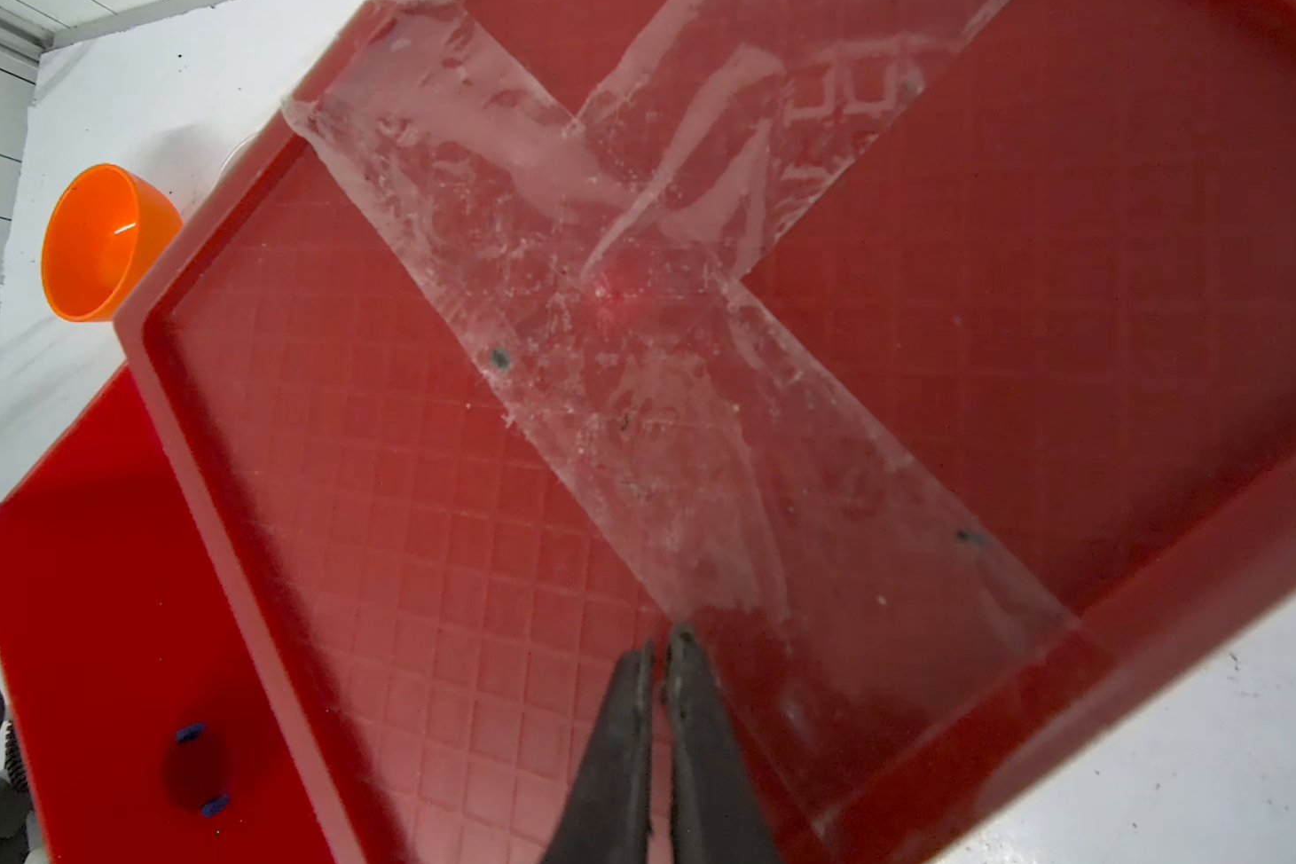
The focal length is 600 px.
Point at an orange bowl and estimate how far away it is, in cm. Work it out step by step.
Location: (115, 223)
Edges: (48, 304), (144, 181)
Apparent span = sqrt((144 - 48)^2 + (304 - 181)^2) = 156 px
True span ≈ 11.6 cm
Depth = focal length * true span / apparent span = 600 * 11.6 / 156 = 44.6 cm
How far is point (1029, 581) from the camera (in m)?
0.081
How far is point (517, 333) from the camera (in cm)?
11.5
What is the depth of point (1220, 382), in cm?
7.7
